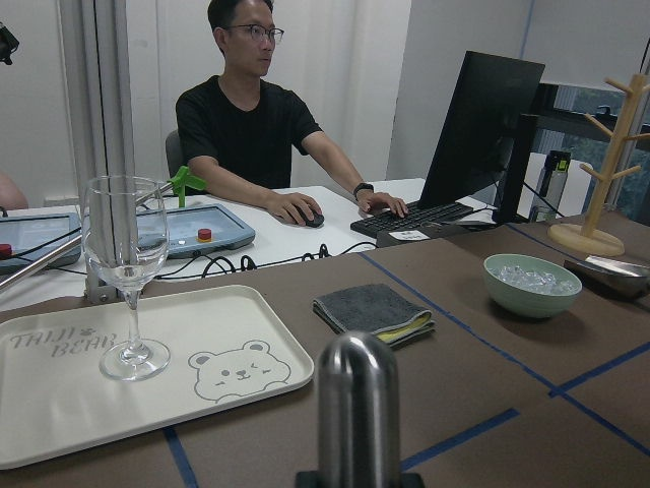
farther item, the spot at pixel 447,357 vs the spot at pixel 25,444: the spot at pixel 447,357
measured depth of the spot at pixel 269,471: 394 mm
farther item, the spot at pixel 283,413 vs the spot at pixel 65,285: the spot at pixel 65,285
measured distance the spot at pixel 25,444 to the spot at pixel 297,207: 915 mm
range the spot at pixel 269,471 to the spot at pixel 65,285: 634 mm
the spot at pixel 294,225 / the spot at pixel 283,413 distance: 806 mm
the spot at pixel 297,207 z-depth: 1250 mm
